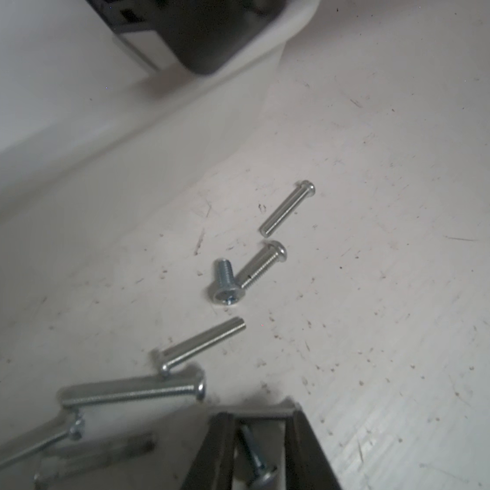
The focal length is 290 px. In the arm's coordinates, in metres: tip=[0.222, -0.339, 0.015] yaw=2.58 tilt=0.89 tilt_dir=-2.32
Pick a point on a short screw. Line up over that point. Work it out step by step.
Short screw: pixel (258, 457)
Going straight down, the gripper lands at: (258, 420)
Offset right in the picture ~ 0.001 m
Offset up in the picture ~ -0.010 m
Picture right, in the arm's axes = (cos(yaw), sin(yaw)) = (cos(2.58), sin(2.58)) = (-0.846, 0.533)
Picture up, in the arm's axes = (-sin(yaw), cos(yaw)) = (-0.533, -0.846)
Move = offset right * picture right + offset up * picture up = 0.001 * (-0.846, 0.533) + (-0.010) * (-0.533, -0.846) = (0.004, 0.009) m
Goal = tip + move = (0.222, -0.339) + (0.004, 0.009) = (0.226, -0.330) m
Distance to move = sqrt(0.004**2 + 0.009**2) = 0.010 m
Lined up before moving (within 0.02 m)? 0.010 < 0.02, so yes
